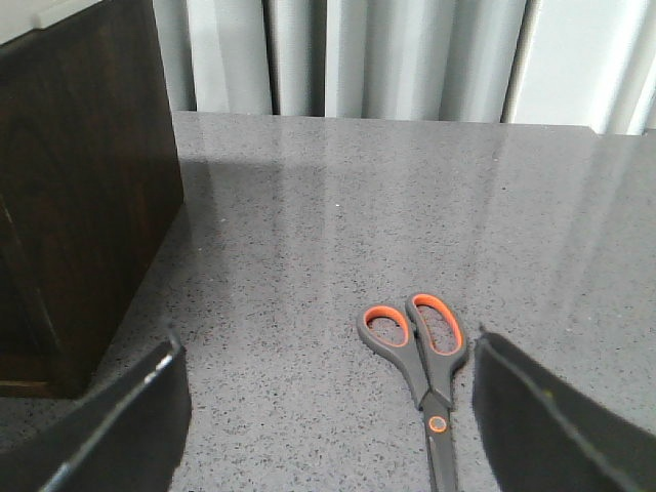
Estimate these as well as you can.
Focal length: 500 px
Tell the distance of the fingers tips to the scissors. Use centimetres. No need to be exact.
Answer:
Around 24 cm
